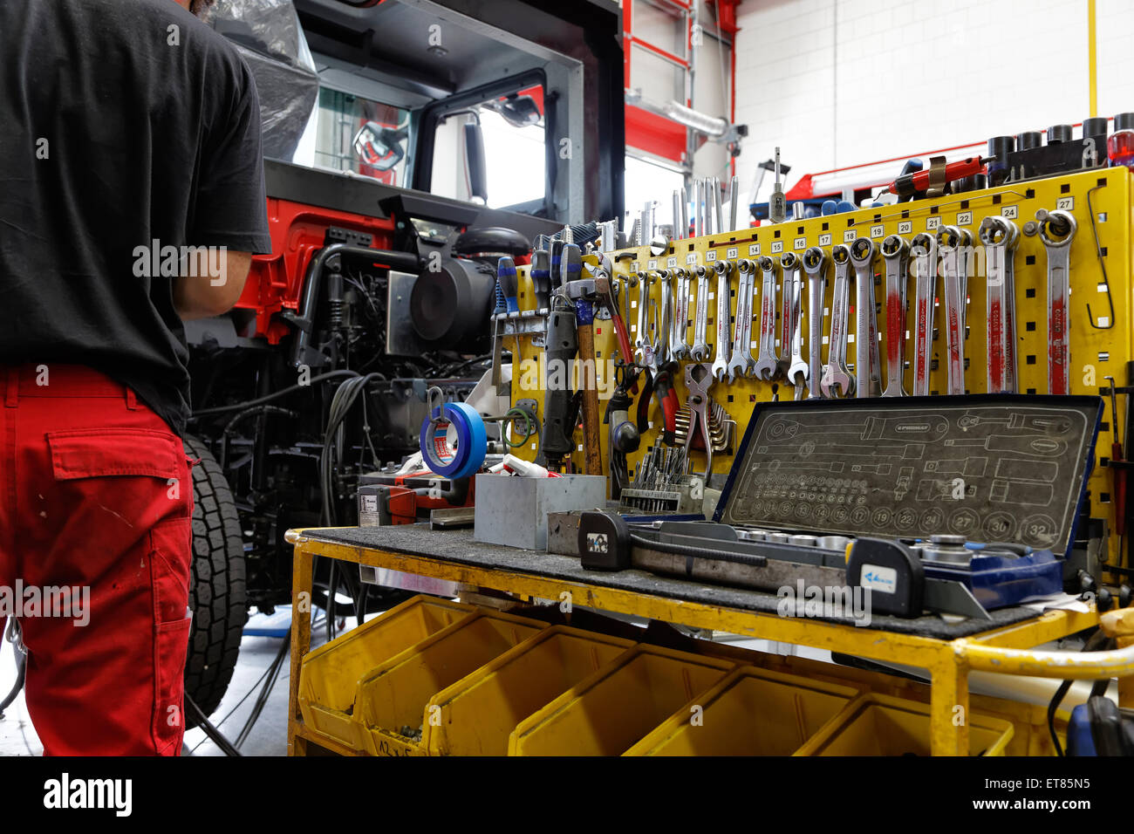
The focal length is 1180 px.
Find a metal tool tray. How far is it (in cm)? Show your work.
Pixel: (918, 468)
Edges: (730, 472), (1091, 462)
Size in the image = sqrt((1091 - 730)**2 + (472 - 462)**2) = 361 px
Physical size ~ 41.9 cm
Depth = focal length * physical size / size in the image = 1180 * 41.9 / 361 = 137.0 cm
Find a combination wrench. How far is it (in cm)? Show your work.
Pixel: (1058, 293)
Edges: (1054, 211), (1061, 393)
Size in the image = sqrt((1061 - 1054)**2 + (393 - 211)**2) = 182 px
Physical size ~ 21.4 cm
Depth = focal length * physical size / size in the image = 1180 * 21.4 / 182 = 138.7 cm
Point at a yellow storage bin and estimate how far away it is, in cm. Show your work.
Pixel: (617, 704)
Edges: (508, 751), (726, 660)
Size in the image = sqrt((726 - 508)**2 + (751 - 660)**2) = 236 px
Physical size ~ 28.5 cm
Depth = focal length * physical size / size in the image = 1180 * 28.5 / 236 = 142.5 cm
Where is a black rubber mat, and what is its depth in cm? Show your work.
Pixel: (624, 581)
Edges: (312, 536), (1032, 615)
Size in the image = sqrt((1032 - 312)**2 + (615 - 536)**2) = 724 px
Physical size ~ 80.7 cm
Depth = focal length * physical size / size in the image = 1180 * 80.7 / 724 = 131.5 cm
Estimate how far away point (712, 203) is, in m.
1.819
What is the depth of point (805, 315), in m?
1.630
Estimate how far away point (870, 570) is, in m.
1.060
